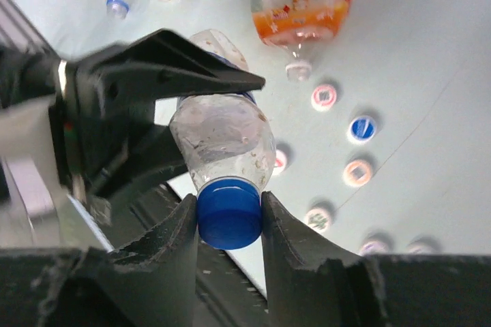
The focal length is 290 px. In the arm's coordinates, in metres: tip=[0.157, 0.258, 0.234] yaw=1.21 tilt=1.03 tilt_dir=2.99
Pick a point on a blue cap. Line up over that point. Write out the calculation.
Blue cap: at (228, 200)
Where the gripper would land: (230, 199)
Error right in the image ≈ 0.008 m
Error up in the image ≈ -0.001 m
Image right, in the arm's axes = (cos(yaw), sin(yaw)) = (cos(1.21), sin(1.21)) = (0.353, 0.936)
Image up, in the arm's axes = (-sin(yaw), cos(yaw)) = (-0.936, 0.353)
Move = error right · image right + error up · image up = 0.008 · (0.353, 0.936) + (-0.001) · (-0.936, 0.353) = (0.004, 0.007) m
New position = tip + move = (0.157, 0.258) + (0.004, 0.007) = (0.161, 0.265) m
Length of the move = √(0.004² + 0.007²) = 0.008 m
Lined up before moving (within 0.02 m)? 0.008 < 0.02, so yes
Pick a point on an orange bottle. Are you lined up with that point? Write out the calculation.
Orange bottle: at (296, 23)
Where the gripper would land: (230, 199)
Error right in the image ≈ 0.016 m
Error up in the image ≈ 0.203 m
Image right, in the arm's axes = (cos(yaw), sin(yaw)) = (cos(1.21), sin(1.21)) = (0.353, 0.936)
Image up, in the arm's axes = (-sin(yaw), cos(yaw)) = (-0.936, 0.353)
Move = error right · image right + error up · image up = 0.016 · (0.353, 0.936) + 0.203 · (-0.936, 0.353) = (-0.184, 0.087) m
New position = tip + move = (0.157, 0.258) + (-0.184, 0.087) = (-0.027, 0.345) m
Length of the move = √((-0.184)² + 0.087²) = 0.204 m
Lined up (within 0.02 m)? 0.204 ≥ 0.02, so no
